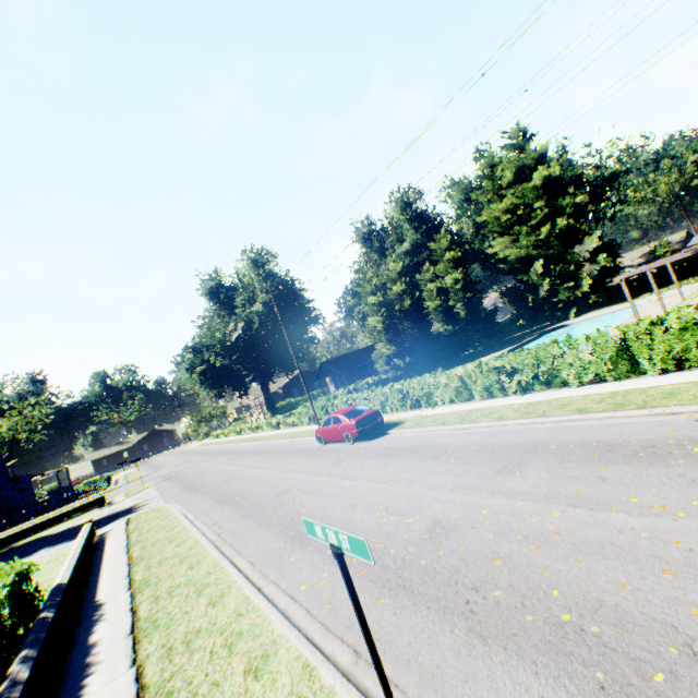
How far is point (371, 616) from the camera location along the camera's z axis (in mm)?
5188

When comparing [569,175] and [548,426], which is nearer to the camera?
[548,426]

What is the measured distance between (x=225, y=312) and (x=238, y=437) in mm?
17237

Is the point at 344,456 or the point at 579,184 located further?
the point at 579,184

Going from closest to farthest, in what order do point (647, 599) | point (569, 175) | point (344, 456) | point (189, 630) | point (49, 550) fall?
point (647, 599), point (189, 630), point (344, 456), point (49, 550), point (569, 175)

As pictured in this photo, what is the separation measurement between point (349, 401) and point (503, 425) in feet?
45.8

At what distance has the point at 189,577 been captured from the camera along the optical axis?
8.59 metres

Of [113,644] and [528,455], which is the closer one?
[113,644]

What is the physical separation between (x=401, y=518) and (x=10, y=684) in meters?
6.93

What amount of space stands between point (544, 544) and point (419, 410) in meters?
13.8

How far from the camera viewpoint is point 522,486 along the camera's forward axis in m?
7.27

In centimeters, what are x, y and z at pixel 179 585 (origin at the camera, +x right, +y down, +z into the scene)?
(-407, 566, 837)

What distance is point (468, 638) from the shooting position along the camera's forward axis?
423 cm

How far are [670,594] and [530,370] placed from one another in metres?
10.8

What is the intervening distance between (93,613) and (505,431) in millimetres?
12166

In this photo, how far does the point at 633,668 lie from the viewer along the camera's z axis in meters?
3.28

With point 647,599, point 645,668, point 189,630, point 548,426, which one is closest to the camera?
point 645,668

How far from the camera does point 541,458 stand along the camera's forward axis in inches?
324

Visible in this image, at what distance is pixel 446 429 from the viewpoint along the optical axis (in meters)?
13.8

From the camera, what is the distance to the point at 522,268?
146 feet

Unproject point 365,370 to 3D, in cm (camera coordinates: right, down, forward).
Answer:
(245, 309, 5066)

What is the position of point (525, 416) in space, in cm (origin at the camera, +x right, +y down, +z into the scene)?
(580, 221, 1148)

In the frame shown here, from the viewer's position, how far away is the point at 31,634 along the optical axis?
6.86m
